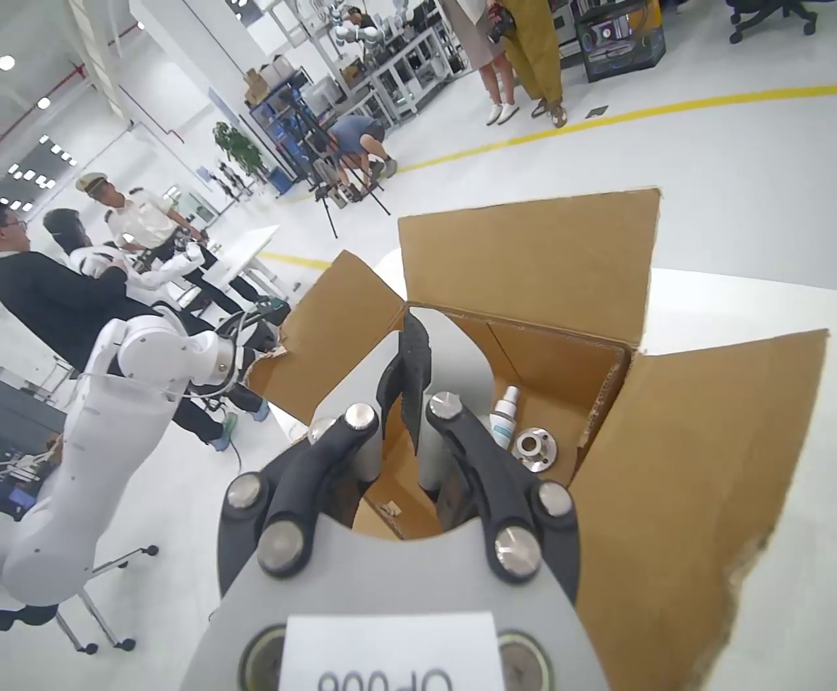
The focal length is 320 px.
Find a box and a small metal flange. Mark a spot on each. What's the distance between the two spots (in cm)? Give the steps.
Box: at (522, 262), depth ≈ 29.5 cm
Small metal flange: at (535, 450), depth ≈ 38.0 cm
Difference in the image plane ≈ 21.7 cm
Depth difference = 38.0 − 29.5 = 8.5 cm
Straight-line distance = √(difference in the image plane² + depth difference²) = √(21.7² + 8.5²) = 23.3 cm
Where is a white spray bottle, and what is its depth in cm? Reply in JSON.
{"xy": [505, 409], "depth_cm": 42.9}
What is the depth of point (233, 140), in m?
4.753
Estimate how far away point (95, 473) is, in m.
0.372
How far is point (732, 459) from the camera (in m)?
0.151
